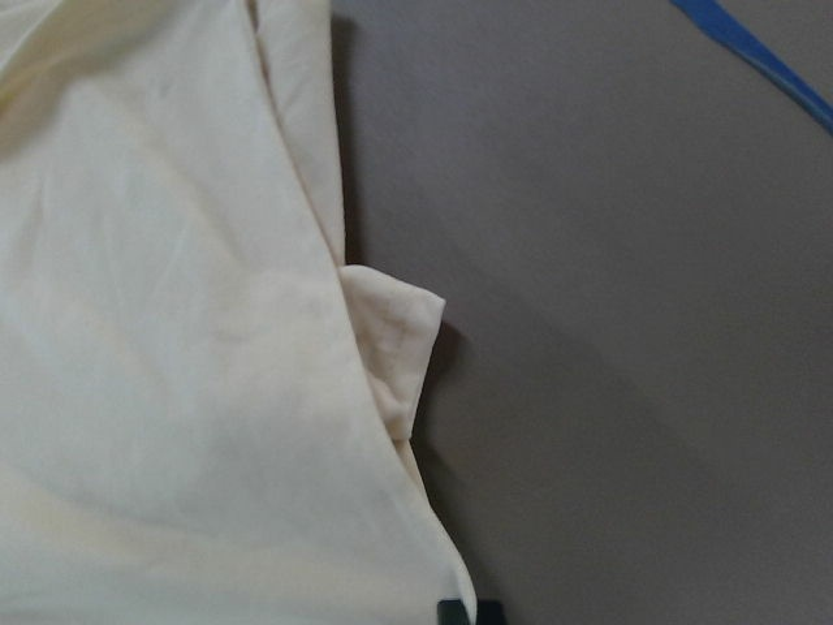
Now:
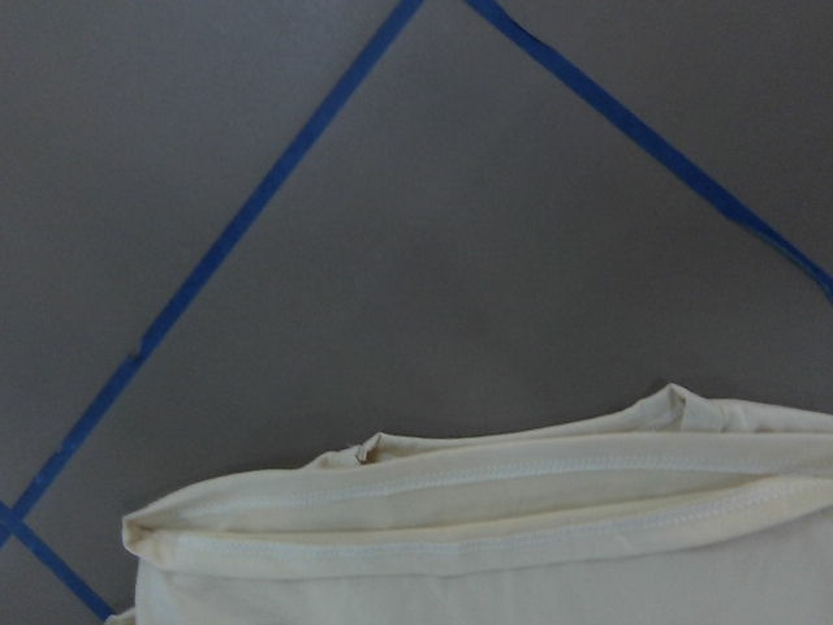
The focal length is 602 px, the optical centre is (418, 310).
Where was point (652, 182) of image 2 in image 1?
out of view
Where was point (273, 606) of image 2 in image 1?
out of view
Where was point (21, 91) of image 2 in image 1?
out of view
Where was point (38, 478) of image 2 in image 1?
out of view
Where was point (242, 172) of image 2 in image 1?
out of view
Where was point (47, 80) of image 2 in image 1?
out of view
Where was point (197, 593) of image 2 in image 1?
out of view
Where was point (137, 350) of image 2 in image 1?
out of view
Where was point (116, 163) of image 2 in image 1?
out of view
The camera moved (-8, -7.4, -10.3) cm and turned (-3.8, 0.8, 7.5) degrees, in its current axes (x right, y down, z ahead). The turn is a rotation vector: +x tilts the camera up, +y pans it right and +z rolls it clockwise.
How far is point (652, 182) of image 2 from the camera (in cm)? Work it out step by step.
Same point in image 1: out of view, so can't triangulate
Depth by eye ~ 29.9 cm
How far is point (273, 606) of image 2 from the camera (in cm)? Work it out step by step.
Same point in image 1: out of view, so can't triangulate
Depth by eye ~ 33.1 cm
